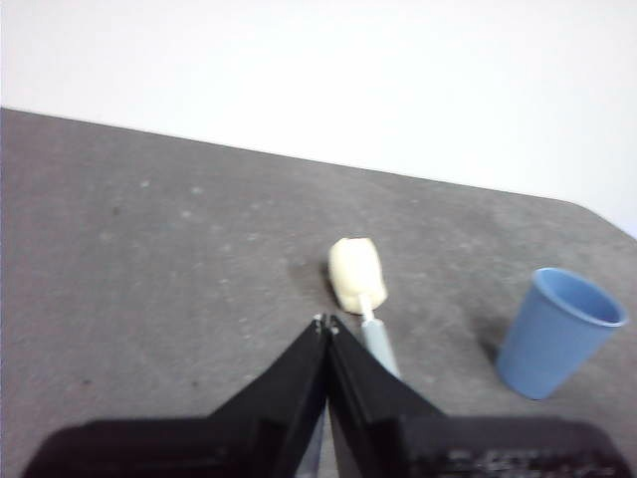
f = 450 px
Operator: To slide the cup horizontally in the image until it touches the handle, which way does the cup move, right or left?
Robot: Left
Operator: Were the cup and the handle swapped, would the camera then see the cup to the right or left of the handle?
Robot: Left
